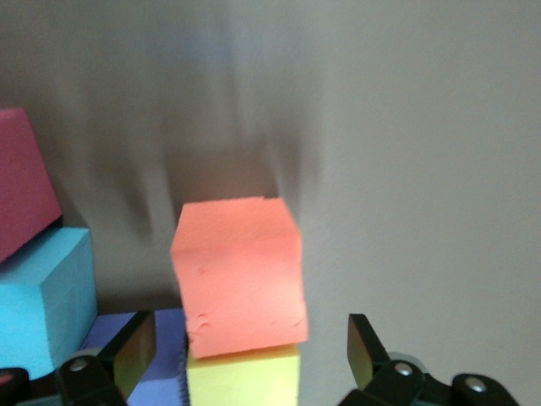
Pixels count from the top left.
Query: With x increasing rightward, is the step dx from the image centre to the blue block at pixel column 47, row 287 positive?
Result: No.
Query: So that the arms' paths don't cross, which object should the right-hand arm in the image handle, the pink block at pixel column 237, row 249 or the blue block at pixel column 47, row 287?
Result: The pink block.
